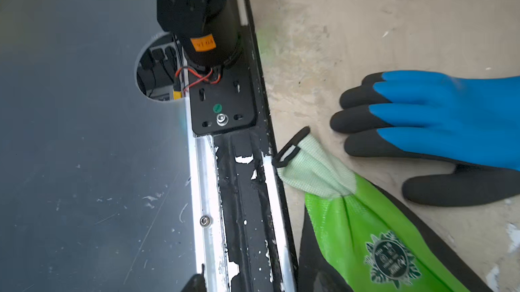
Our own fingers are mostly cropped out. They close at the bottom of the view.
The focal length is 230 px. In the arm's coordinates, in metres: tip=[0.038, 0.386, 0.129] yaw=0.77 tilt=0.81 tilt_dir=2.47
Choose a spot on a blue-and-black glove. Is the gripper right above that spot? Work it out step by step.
Blue-and-black glove: pixel (503, 127)
Spot straight below the gripper: (275, 262)
Offset right in the image ≈ 0.174 m
Offset up in the image ≈ 0.093 m
Image right, in the arm's axes = (cos(yaw), sin(yaw)) = (cos(0.77), sin(0.77)) = (0.718, 0.696)
Image up, in the arm's axes = (-sin(yaw), cos(yaw)) = (-0.696, 0.718)
Move = offset right × image right + offset up × image up = 0.174 × (0.718, 0.696) + 0.093 × (-0.696, 0.718) = (0.060, 0.188) m
Target = tip + move = (0.038, 0.386) + (0.060, 0.188) = (0.098, 0.574) m
Distance to move = √(0.060² + 0.188²) = 0.197 m
Lined up (within 0.02 m)? 0.197 ≥ 0.02, so no
